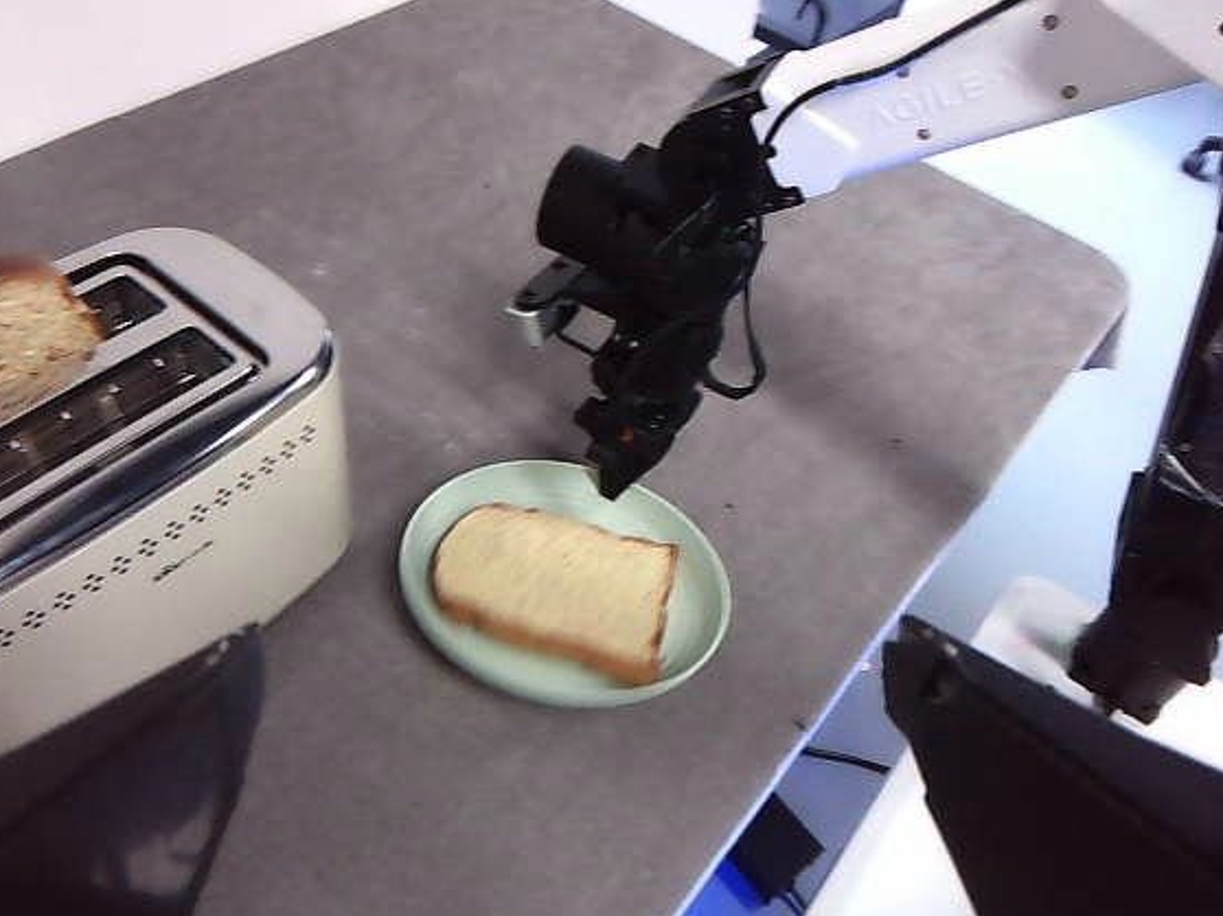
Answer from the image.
A ruler laid along the bread at (546, 581) would read about 14.4 cm.
